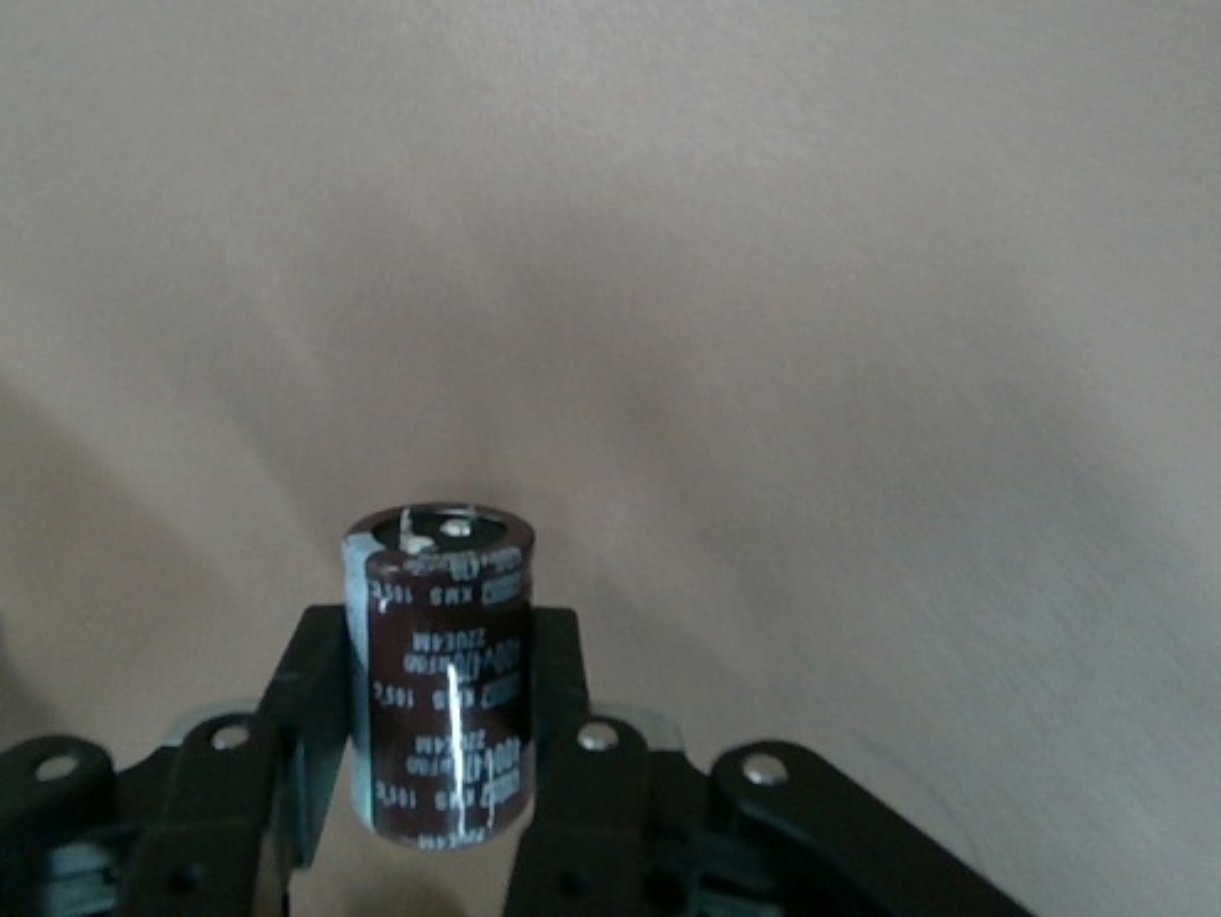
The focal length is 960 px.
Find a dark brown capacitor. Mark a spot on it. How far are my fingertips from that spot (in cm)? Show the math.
Where the fingertips would meet: at (437, 696), depth ≈ 16.4 cm
Dark brown capacitor: at (438, 695), depth ≈ 14.1 cm
Forward = object depth − fingertip depth = 14.1 − 16.4 = -2.3 cm
Right of the fingertips ≈ 0.2 cm
Down from the fingertips ≈ -0.9 cm
Straight-line distance = √(forward² + right² + down²) = √((-2.3)² + 0.2² + (-0.9)²) = 2.5 cm
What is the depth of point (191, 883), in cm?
8.5
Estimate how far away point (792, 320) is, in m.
0.17
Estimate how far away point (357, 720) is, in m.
0.15
